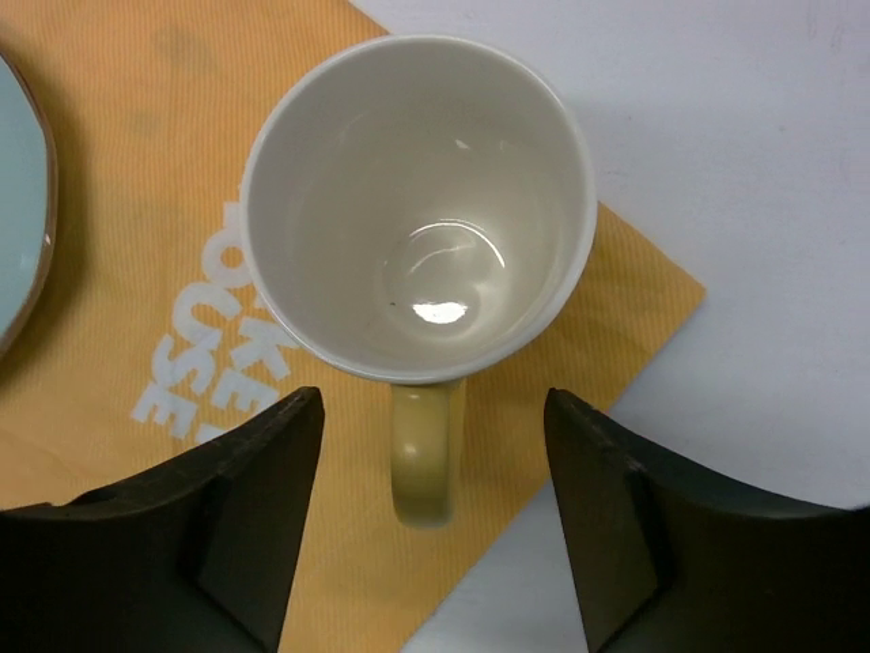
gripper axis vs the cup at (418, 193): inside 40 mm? yes
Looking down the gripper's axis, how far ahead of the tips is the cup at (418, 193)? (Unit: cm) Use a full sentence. Projected onto the approach axis, the distance from the fingertips to the cup at (418, 193) comes to 7.3 cm.
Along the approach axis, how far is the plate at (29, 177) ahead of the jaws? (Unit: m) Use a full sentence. Along the tool axis, the plate at (29, 177) sits beyond the tool tip by 0.109 m.
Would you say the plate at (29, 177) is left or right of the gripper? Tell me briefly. The plate at (29, 177) lies to the gripper's left.
